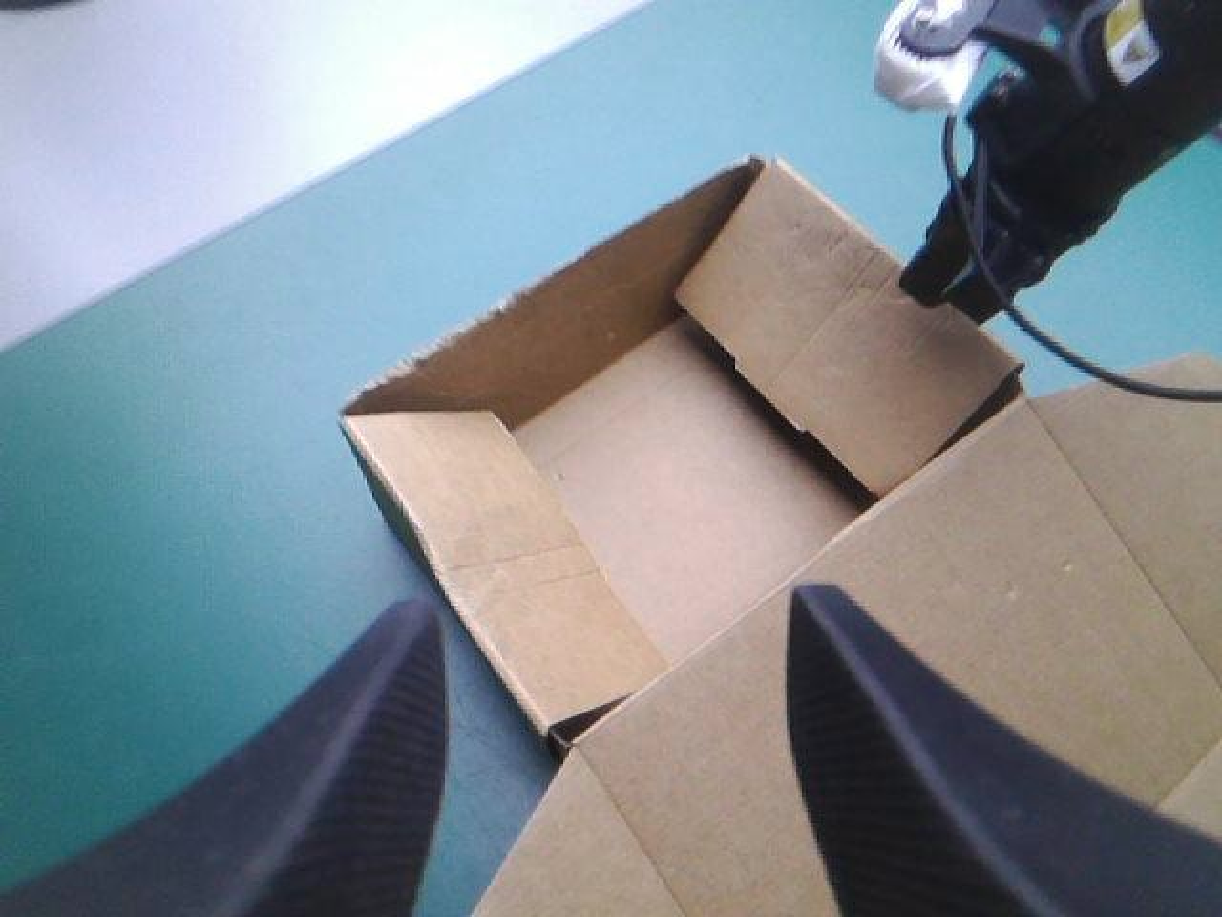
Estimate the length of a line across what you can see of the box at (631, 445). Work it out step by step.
True size ~ 26.3 cm
Edges: (441, 585), (891, 257)
Size in the image = sqrt((891 - 441)**2 + (585 - 257)**2) = 557 px
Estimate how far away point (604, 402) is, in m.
0.57
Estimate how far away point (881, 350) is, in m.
0.47
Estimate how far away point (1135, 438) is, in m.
0.40
